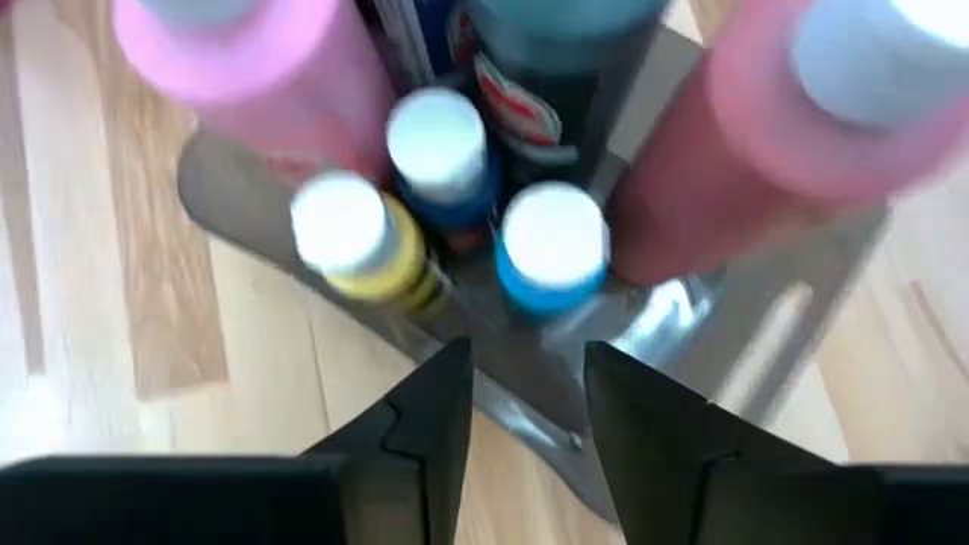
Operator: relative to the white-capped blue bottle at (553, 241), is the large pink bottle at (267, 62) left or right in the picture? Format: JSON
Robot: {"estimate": "left"}
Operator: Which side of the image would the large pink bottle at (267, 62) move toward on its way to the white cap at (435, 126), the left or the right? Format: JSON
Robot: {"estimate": "right"}
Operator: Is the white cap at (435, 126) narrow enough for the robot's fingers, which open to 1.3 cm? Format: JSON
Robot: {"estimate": false}
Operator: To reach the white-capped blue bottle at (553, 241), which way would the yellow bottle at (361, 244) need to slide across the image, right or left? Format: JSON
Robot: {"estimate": "right"}
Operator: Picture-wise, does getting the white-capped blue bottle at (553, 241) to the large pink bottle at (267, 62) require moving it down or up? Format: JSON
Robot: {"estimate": "up"}
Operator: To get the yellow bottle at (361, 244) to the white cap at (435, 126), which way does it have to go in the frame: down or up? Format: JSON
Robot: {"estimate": "up"}
